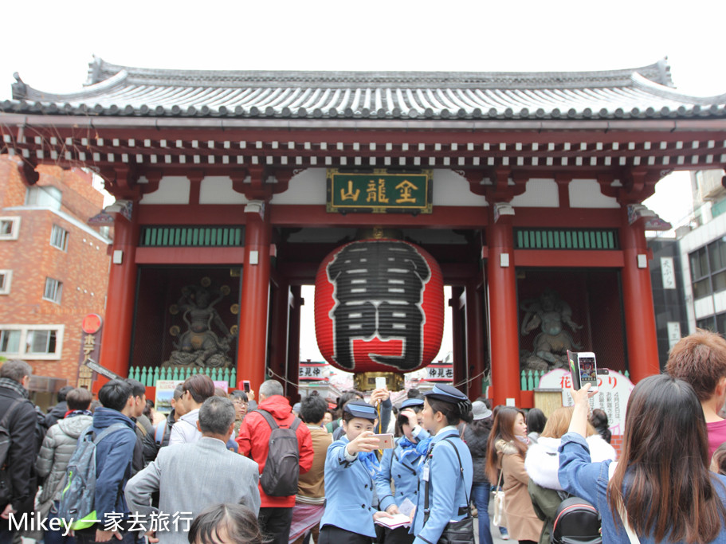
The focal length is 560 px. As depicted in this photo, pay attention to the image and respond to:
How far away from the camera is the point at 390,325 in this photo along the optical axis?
877 cm

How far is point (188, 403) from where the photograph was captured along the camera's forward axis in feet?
13.6

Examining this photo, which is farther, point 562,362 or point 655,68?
point 655,68

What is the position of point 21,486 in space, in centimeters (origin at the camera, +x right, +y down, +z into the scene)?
(-236, 149, 386)

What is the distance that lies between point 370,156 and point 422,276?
7.06 feet

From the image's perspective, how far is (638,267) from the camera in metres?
9.14

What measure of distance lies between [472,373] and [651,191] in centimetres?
510

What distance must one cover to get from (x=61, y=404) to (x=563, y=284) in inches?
380

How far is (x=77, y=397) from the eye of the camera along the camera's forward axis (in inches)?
162

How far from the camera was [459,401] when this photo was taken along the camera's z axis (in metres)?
3.30

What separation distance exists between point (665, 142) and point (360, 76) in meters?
7.39

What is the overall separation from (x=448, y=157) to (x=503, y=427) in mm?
5098

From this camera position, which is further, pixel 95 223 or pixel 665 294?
pixel 665 294

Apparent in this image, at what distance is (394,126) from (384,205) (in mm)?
1771

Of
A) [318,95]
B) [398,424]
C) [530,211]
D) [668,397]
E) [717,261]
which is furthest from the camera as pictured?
[717,261]

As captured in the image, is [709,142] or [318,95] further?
[318,95]

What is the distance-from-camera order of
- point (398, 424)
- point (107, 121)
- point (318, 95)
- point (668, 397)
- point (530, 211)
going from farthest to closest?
1. point (318, 95)
2. point (530, 211)
3. point (107, 121)
4. point (398, 424)
5. point (668, 397)

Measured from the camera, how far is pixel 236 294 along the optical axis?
1175 cm

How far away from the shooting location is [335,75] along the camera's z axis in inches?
518

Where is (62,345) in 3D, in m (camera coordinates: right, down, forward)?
(-13.24, 3.23, 24.56)

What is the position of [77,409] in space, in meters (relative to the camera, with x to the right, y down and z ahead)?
(-2.13, 1.03, 4.16)

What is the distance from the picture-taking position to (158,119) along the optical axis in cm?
785

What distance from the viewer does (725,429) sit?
2.15 meters
